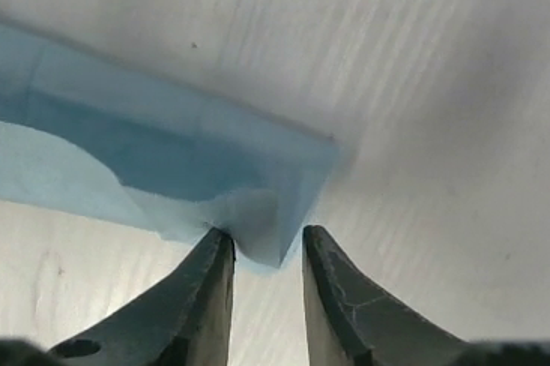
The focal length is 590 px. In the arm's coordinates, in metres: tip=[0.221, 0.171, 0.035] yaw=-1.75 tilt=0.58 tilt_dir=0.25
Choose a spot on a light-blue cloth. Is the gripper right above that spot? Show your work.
Light-blue cloth: pixel (132, 144)
Where the gripper would land: (288, 202)
Gap right in the image ≈ -0.046 m
Gap up in the image ≈ 0.014 m
Image right, in the arm's axes = (cos(yaw), sin(yaw)) = (cos(-1.75), sin(-1.75)) = (-0.178, -0.984)
Image up, in the arm's axes = (-sin(yaw), cos(yaw)) = (0.984, -0.178)
Move = gap right * image right + gap up * image up = -0.046 * (-0.178, -0.984) + 0.014 * (0.984, -0.178) = (0.022, 0.043) m
Target = tip + move = (0.221, 0.171) + (0.022, 0.043) = (0.243, 0.214) m
Distance to move = sqrt(0.022^2 + 0.043^2) = 0.048 m
Lined up (within 0.02 m)? 0.048 >= 0.02, so no
